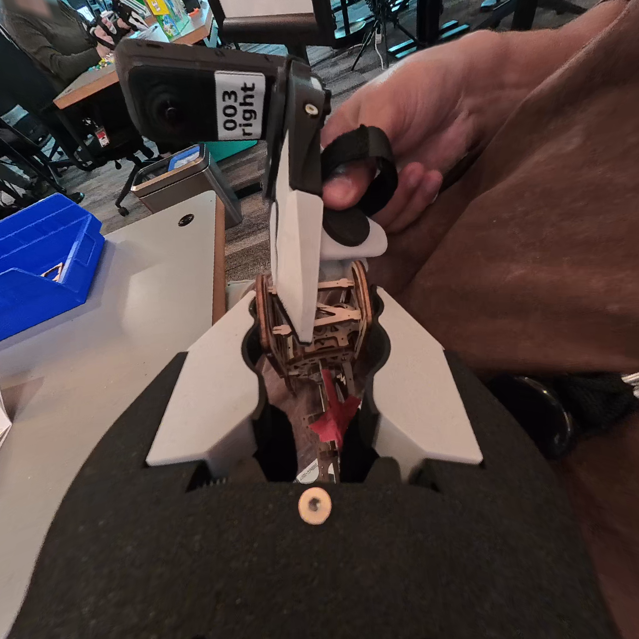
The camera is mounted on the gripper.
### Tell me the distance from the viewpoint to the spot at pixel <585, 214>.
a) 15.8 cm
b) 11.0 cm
b) 11.0 cm

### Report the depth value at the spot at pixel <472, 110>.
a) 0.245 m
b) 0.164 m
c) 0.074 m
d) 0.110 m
b) 0.164 m

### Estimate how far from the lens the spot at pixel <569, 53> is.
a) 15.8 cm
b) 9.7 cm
a) 15.8 cm

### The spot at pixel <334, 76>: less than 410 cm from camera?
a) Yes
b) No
a) Yes

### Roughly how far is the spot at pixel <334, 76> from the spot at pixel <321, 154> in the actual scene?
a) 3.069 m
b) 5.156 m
a) 3.069 m

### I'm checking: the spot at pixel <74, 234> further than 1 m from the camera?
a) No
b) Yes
a) No

